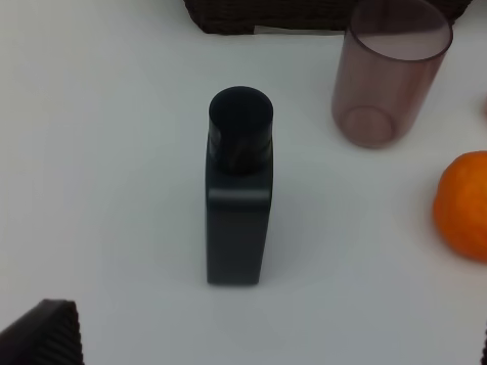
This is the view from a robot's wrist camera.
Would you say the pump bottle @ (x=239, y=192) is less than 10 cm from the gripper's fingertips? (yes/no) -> No
